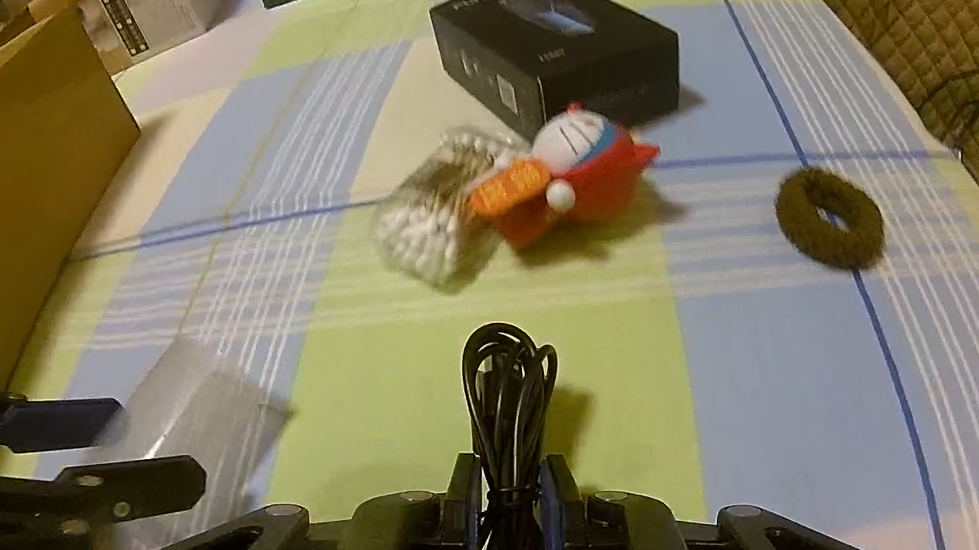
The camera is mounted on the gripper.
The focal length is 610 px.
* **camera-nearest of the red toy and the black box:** The red toy
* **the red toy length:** 6 centimeters
